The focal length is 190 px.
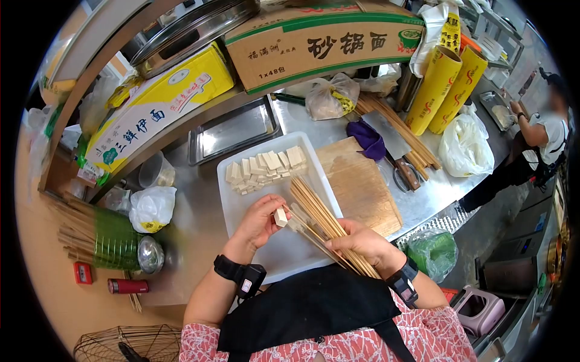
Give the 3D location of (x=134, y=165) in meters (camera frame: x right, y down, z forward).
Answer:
(-0.545, -0.068, 0.439)

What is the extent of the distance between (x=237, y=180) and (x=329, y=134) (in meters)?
0.377

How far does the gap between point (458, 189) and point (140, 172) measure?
49.71 inches

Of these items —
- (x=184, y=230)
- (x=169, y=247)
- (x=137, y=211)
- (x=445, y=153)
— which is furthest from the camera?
(x=184, y=230)

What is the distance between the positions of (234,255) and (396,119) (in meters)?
0.690

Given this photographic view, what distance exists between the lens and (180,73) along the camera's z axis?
0.272m

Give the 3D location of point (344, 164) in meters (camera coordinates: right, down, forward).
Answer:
(0.145, -0.065, 0.566)

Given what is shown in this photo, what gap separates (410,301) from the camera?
0.221 metres

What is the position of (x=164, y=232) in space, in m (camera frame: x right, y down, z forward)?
(-0.539, 0.190, 0.597)

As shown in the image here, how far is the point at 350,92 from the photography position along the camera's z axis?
61.9 cm

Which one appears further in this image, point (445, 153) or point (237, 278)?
point (445, 153)

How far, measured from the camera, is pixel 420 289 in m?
0.237

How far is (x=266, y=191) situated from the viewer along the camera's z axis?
1.862 feet

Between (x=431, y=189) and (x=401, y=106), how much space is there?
0.366 meters

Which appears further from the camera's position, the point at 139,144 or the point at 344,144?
the point at 344,144

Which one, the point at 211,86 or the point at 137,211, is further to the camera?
the point at 137,211

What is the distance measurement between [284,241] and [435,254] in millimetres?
1208

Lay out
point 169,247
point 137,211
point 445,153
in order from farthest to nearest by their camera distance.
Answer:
point 169,247
point 445,153
point 137,211

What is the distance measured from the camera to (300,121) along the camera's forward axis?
0.705m

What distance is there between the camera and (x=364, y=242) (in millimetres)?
288

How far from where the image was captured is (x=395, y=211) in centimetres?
49.7

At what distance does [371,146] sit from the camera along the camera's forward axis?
1.790 ft

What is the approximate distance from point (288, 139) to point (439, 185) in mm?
561
